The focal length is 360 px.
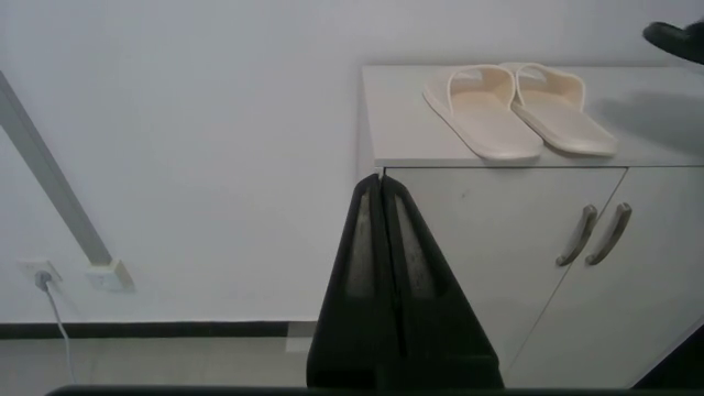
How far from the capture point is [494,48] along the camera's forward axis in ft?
1.866

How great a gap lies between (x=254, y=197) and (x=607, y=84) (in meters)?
0.613

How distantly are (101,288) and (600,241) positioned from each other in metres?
0.965

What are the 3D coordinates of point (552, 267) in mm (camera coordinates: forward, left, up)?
(452, -259, -85)

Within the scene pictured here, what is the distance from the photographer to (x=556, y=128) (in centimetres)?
34.4

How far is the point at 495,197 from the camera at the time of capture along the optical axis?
0.373 m

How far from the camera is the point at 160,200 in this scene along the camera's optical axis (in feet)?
2.269

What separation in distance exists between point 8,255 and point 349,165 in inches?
30.08

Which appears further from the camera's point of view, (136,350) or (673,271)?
(136,350)

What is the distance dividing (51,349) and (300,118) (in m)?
0.927

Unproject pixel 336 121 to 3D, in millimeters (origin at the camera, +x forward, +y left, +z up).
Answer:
(613, 24, 138)

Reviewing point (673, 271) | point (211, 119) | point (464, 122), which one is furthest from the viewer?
point (211, 119)

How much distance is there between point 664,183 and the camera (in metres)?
0.382

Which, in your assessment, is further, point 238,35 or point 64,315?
point 64,315

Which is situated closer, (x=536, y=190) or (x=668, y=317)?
(x=536, y=190)

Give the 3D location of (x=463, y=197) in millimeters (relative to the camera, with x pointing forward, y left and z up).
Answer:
(369, -118, 5)

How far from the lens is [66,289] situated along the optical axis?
2.738 ft

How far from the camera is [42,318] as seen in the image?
893 millimetres

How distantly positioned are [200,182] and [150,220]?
0.152m

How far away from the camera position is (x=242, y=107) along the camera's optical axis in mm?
592

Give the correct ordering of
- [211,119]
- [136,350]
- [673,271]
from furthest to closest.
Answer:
[136,350], [211,119], [673,271]

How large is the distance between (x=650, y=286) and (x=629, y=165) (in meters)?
0.242

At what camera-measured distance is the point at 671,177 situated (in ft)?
1.241
